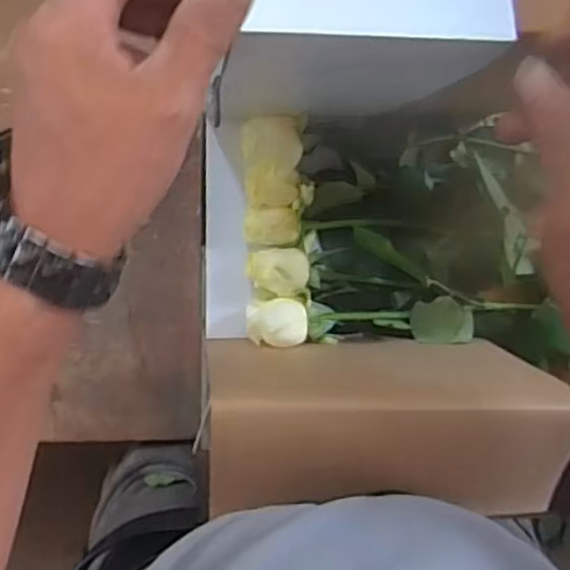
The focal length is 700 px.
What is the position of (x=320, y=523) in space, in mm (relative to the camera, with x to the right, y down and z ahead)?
(16, 118, 378)

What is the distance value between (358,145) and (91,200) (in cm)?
32.0

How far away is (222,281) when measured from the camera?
529 mm

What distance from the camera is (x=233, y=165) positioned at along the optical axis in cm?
51.5

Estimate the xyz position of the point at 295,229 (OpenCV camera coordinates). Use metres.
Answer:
(0.006, -0.042, 0.507)

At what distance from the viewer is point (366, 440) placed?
415mm

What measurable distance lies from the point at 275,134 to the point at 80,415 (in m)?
0.276

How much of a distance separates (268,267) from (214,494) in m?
0.157

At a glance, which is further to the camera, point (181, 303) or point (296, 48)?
point (181, 303)

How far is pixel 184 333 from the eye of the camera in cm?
56.6

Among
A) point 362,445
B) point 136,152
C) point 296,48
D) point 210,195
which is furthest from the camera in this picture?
point 210,195

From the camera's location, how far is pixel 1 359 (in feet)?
0.814

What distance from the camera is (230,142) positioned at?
1.672 ft

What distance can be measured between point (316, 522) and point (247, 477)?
57 millimetres

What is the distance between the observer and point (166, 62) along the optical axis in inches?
9.44

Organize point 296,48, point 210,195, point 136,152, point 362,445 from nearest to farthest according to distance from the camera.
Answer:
1. point 136,152
2. point 362,445
3. point 296,48
4. point 210,195

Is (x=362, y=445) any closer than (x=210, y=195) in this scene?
Yes

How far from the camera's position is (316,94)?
1.551ft

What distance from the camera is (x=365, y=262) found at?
0.539 m

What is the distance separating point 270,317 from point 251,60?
0.597ft

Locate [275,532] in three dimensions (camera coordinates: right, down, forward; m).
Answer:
(-0.007, 0.124, 0.380)

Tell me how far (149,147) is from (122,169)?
0.012 metres
